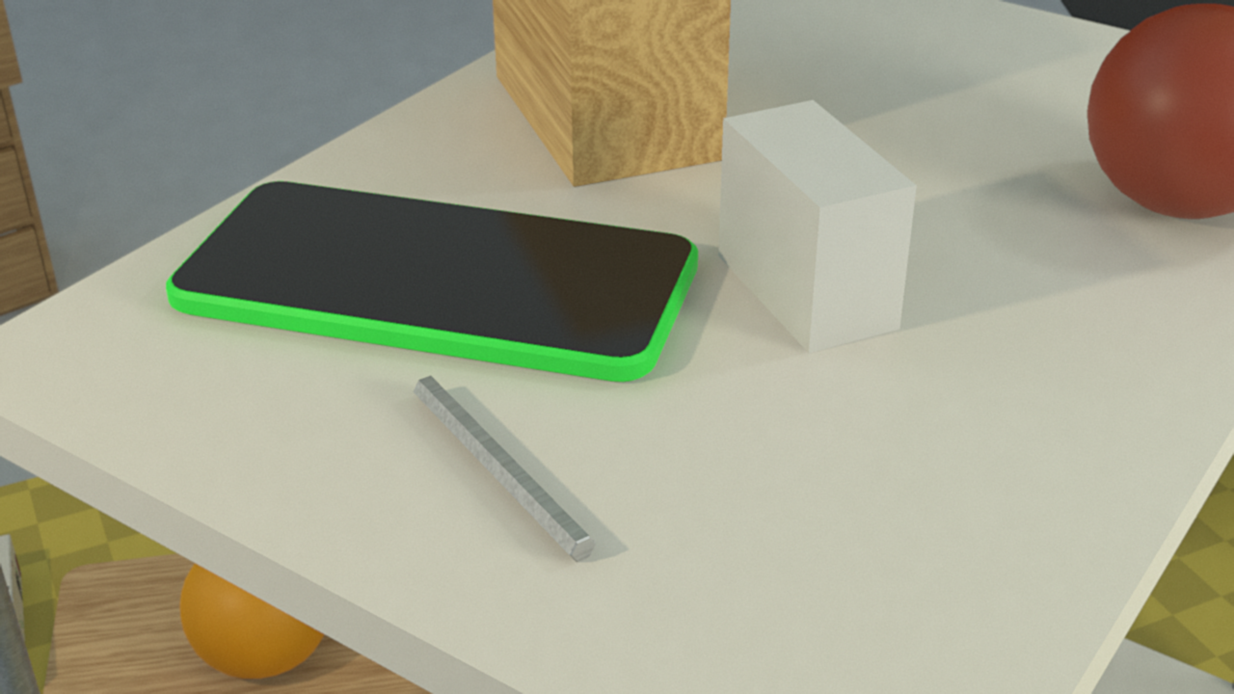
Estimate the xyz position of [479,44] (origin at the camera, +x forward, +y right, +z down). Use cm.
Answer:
(299.1, -25.9, -56.9)

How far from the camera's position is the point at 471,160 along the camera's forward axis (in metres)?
0.542

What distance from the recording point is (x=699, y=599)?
36.6 centimetres

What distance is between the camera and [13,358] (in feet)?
1.467

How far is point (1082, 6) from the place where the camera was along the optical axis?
0.727m

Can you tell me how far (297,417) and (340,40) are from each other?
269.4 cm

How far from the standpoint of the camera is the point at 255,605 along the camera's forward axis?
741 millimetres

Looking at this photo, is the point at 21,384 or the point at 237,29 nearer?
the point at 21,384

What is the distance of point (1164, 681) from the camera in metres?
0.754

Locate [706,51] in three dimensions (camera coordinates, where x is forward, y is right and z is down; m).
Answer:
(0.515, 0.029, -0.096)

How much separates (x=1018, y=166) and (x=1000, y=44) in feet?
0.328

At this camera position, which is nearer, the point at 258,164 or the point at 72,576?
the point at 72,576

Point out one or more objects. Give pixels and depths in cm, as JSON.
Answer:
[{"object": "block", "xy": [815, 224], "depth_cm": 42.5}]

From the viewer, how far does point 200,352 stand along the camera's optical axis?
1.473ft

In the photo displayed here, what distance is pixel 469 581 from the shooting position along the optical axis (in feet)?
1.218

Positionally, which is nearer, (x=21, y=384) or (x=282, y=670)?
(x=21, y=384)

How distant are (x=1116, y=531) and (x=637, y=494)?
0.383 feet

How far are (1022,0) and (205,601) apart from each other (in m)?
2.729
